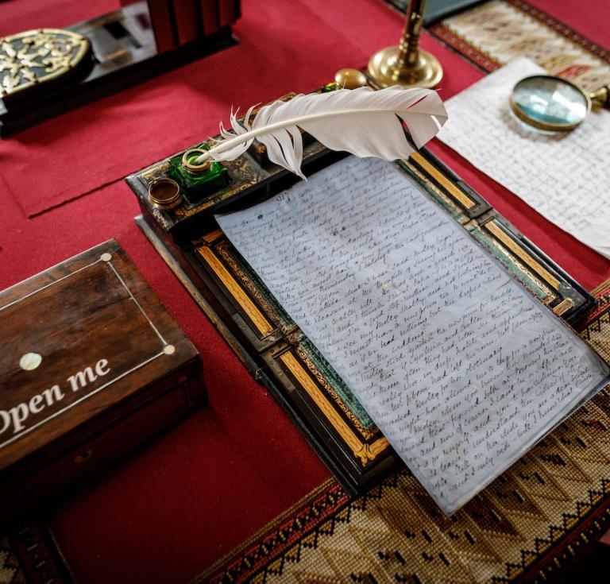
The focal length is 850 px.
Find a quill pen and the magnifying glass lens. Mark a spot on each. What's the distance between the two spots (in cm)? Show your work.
Quill pen: at (335, 125), depth ≈ 69.9 cm
Magnifying glass lens: at (550, 101), depth ≈ 86.8 cm
Gap across the image ≈ 23.3 cm
Depth gap = 86.8 - 69.9 = 16.9 cm
Total distance = sqrt(gap across the image^2 + depth gap^2) = sqrt(23.3^2 + 16.9^2) = 28.8 cm
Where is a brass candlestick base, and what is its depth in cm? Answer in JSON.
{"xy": [403, 71], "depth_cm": 91.4}
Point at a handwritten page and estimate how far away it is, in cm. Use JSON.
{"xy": [417, 322], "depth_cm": 68.9}
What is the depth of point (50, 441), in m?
0.587
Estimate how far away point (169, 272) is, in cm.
76.2
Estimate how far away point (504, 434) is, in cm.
64.2
